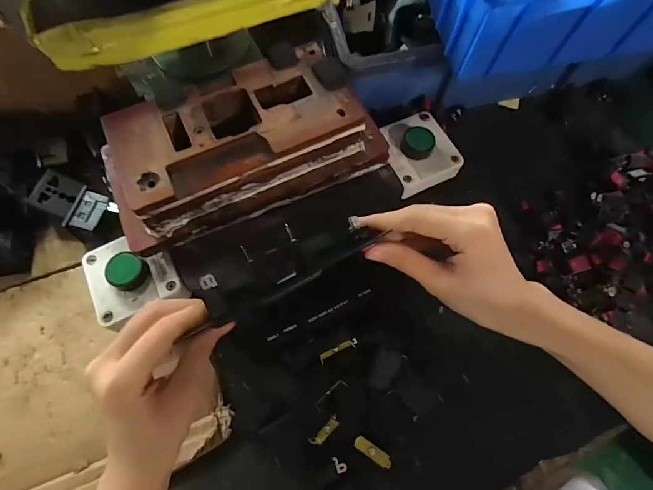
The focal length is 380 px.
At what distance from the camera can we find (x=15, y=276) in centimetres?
34.7

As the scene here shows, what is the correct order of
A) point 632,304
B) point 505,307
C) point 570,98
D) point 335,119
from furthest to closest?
point 570,98 → point 632,304 → point 335,119 → point 505,307

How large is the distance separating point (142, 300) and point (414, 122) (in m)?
0.29

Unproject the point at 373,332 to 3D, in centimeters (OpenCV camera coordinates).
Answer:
(4.0, 7.4, 31.5)

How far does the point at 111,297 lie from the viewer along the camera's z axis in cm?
29.5

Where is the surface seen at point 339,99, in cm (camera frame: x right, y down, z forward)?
(1.0, -10.9, 28.3)

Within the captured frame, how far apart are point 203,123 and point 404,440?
0.29 metres

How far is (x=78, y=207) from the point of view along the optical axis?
0.34 m

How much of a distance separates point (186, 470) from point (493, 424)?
0.805ft

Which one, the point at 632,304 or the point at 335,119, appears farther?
the point at 632,304

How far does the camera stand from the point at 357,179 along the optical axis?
0.32 metres

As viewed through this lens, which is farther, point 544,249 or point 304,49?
point 544,249

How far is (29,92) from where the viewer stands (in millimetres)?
359

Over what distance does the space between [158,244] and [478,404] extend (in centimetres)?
28.9

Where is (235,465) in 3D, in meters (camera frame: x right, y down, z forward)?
(-0.070, 0.168, 0.288)

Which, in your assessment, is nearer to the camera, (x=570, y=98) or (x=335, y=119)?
(x=335, y=119)

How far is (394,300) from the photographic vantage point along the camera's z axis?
32.0cm

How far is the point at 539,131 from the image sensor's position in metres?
0.42

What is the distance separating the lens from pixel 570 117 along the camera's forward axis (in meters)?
0.41

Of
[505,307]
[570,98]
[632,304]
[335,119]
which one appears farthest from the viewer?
[570,98]

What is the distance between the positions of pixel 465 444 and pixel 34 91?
0.50 m

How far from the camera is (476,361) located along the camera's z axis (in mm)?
321

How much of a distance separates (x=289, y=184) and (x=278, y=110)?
0.183 feet
